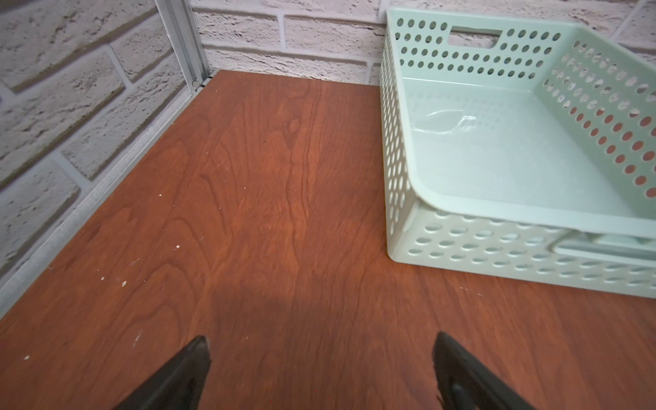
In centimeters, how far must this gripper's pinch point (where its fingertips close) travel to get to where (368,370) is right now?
7.0

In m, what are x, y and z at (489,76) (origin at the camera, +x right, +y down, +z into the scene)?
(0.249, -0.186, 0.344)

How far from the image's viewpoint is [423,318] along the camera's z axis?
16.1 centimetres

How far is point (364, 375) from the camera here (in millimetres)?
141

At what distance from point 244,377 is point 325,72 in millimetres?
395

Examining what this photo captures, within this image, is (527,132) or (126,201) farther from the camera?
(527,132)

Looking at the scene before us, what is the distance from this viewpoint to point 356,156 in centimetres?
25.9

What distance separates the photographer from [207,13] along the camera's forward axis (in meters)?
0.348

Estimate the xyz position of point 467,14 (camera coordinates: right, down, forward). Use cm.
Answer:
(19.0, -24.1, 30.4)

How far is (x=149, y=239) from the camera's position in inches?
7.62

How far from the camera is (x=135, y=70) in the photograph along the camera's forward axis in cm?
29.8

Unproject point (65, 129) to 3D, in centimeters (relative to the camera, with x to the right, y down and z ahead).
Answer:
(-25.9, -7.4, 23.0)

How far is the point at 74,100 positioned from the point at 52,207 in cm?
10.4

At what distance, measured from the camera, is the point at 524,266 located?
0.154 metres

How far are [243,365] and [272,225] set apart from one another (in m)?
0.099

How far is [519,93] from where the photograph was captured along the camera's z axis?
1.137ft

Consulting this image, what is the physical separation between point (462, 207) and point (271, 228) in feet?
0.481

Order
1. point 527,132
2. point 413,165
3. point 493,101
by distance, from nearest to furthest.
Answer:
1. point 413,165
2. point 527,132
3. point 493,101

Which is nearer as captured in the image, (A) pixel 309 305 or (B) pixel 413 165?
(B) pixel 413 165

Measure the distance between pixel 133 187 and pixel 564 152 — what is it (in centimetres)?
47.1

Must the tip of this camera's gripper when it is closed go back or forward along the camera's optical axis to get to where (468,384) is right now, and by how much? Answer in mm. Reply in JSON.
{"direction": "back", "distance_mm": 24}

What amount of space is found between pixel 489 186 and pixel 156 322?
12.01 inches

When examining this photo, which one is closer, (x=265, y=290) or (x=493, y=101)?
(x=265, y=290)

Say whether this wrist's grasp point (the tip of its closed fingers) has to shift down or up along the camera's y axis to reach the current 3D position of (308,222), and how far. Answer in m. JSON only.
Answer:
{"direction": "up", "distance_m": 0.039}

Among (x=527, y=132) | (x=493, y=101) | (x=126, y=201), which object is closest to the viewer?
(x=126, y=201)

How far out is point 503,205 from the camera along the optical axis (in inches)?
4.32

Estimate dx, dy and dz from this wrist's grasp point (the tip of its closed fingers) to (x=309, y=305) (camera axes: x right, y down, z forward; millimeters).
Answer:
(-11, 15, 70)
